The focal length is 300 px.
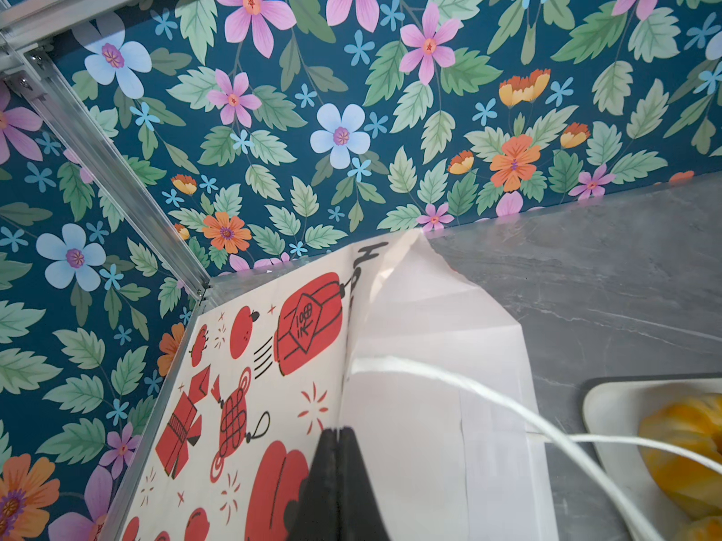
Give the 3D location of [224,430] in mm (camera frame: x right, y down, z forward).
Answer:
(-74, 81, 159)

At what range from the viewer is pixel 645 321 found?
0.36 meters

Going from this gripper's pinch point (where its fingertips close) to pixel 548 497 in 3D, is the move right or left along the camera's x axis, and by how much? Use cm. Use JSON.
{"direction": "right", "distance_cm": 16.8}

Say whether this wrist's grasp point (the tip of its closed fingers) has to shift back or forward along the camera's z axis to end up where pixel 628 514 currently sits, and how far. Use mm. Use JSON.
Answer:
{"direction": "forward", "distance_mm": 158}

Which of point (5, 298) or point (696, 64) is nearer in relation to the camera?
point (5, 298)

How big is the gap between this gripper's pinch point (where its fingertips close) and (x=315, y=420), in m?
0.02

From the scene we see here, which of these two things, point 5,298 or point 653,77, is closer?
point 5,298

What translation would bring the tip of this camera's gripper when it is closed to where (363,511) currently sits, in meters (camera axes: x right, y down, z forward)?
(0.008, -0.004, -0.029)

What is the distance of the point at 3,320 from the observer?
0.991 ft

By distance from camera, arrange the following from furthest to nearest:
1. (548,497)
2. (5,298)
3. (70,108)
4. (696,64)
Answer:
(696,64)
(70,108)
(5,298)
(548,497)

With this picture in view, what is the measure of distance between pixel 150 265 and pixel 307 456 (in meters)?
0.55

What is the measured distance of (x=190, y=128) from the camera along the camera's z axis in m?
0.42

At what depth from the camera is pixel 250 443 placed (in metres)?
0.13

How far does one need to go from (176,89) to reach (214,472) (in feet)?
1.45

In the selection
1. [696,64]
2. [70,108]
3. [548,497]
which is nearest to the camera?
[548,497]

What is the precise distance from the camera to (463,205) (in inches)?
20.82

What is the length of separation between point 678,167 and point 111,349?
0.89m

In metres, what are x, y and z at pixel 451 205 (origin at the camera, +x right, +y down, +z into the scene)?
(0.150, -0.103, 0.528)

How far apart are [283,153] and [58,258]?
0.33 metres

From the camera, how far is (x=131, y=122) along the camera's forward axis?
413 mm

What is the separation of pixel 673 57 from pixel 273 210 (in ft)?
1.88

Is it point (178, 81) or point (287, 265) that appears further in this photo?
point (287, 265)

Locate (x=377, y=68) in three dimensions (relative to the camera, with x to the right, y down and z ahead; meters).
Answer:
(0.018, -0.244, 0.396)

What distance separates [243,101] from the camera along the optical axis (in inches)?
16.05

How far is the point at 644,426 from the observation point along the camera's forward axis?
27.9 cm

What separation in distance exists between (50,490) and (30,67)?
1.524 ft

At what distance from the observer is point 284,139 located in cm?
44.4
